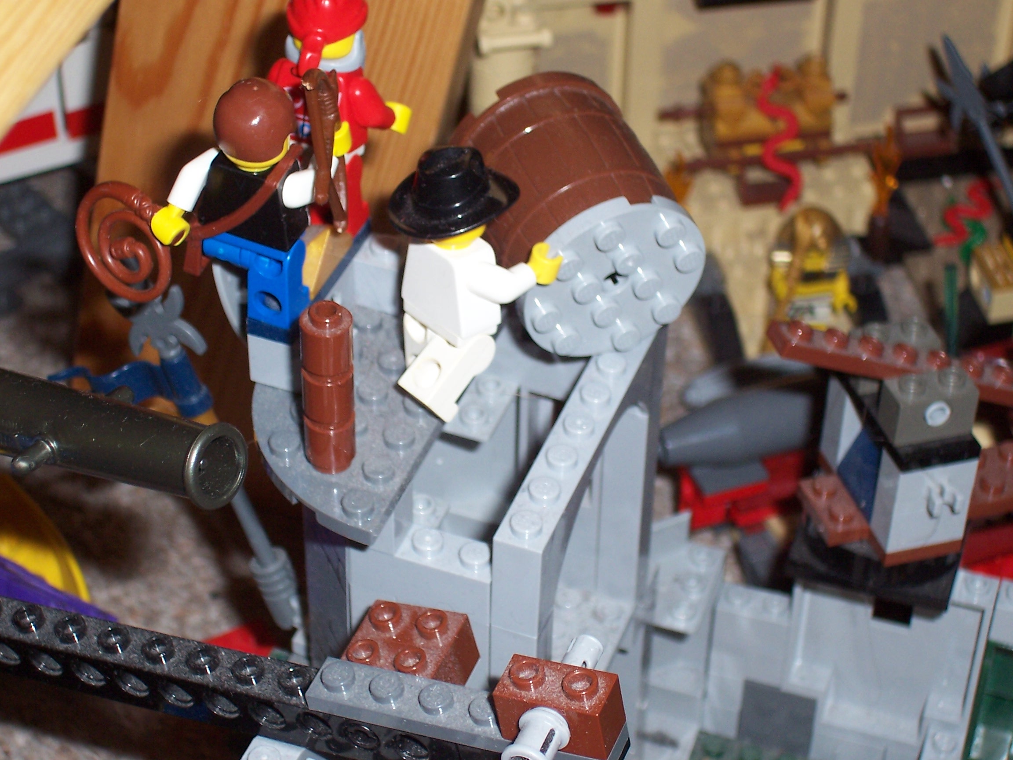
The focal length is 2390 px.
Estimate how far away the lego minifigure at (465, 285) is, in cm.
37.3
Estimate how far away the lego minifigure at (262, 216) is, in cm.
36.9
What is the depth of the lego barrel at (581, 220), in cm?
39.5
